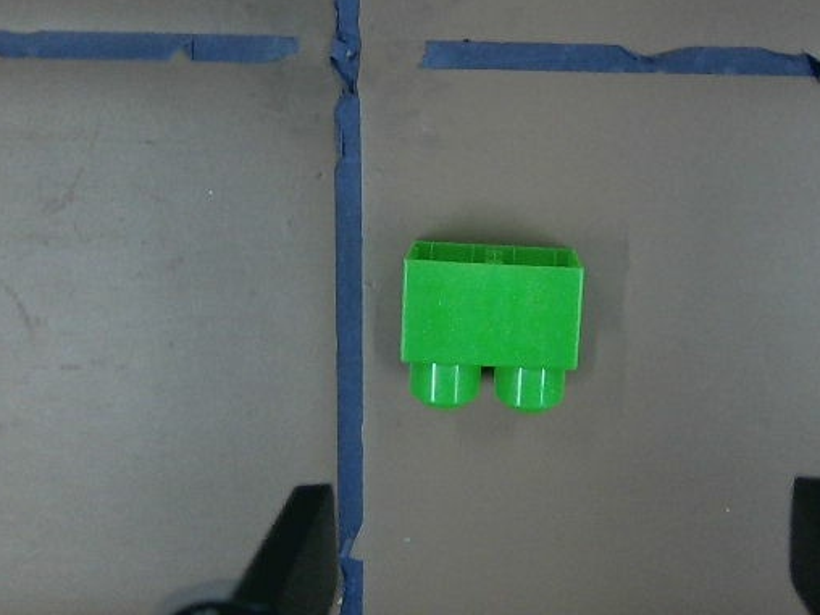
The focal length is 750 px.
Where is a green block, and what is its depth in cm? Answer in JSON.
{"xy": [485, 304], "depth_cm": 26.0}
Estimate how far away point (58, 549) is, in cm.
30.9
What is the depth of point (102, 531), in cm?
30.8
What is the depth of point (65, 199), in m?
0.284
